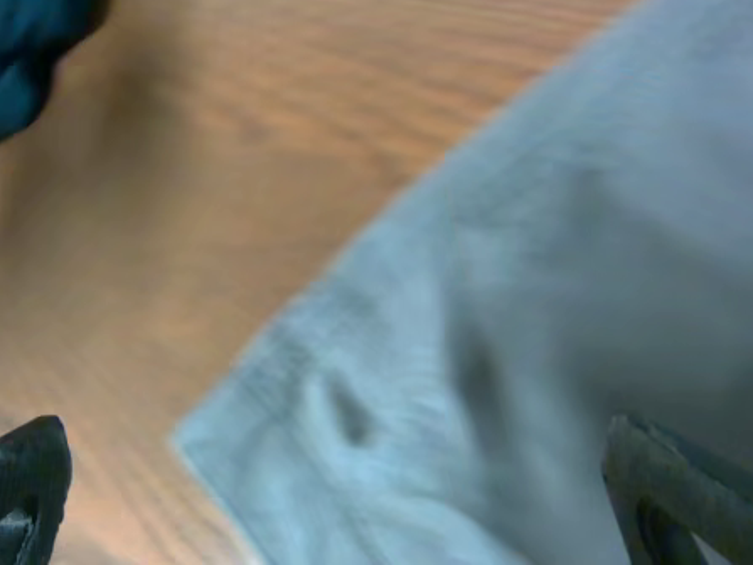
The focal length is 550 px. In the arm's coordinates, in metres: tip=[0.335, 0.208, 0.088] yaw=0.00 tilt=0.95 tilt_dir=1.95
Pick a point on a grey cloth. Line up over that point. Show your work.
Grey cloth: pixel (619, 267)
Going straight down, the gripper lands at: (472, 481)
Gap right in the picture ≈ 0.054 m
Gap up in the picture ≈ 0.062 m
Picture right, in the arm's axes = (cos(yaw), sin(yaw)) = (cos(0.00), sin(0.00)) = (1.000, 0.000)
Picture up, in the arm's axes = (-sin(yaw), cos(yaw)) = (0.000, 1.000)
Move = gap right * picture right + gap up * picture up = 0.054 * (1.000, 0.000) + 0.062 * (0.000, 1.000) = (0.054, 0.062) m
New position = tip + move = (0.335, 0.208) + (0.054, 0.062) = (0.389, 0.270) m
Distance to move = sqrt(0.054^2 + 0.062^2) = 0.082 m
Lined up before the move (within 0.02 m)? 0.082 >= 0.02, so no
